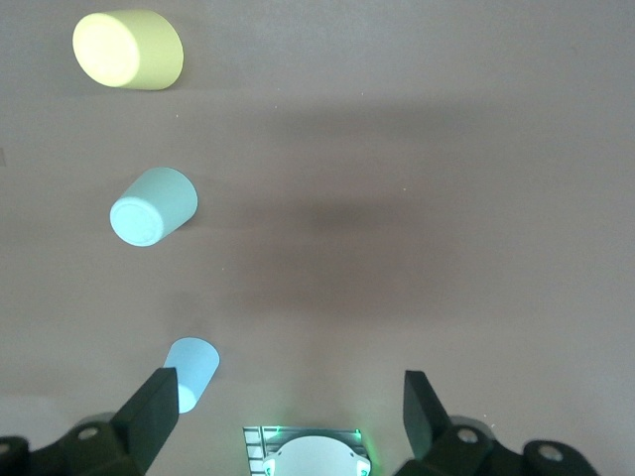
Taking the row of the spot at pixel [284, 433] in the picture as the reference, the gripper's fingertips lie above it.
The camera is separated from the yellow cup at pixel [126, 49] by 32 centimeters.
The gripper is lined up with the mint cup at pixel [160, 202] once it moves 15 centimeters left and 7 centimeters up.
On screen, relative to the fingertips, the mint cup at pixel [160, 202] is higher.
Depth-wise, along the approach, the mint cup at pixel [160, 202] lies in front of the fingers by 25 centimeters.
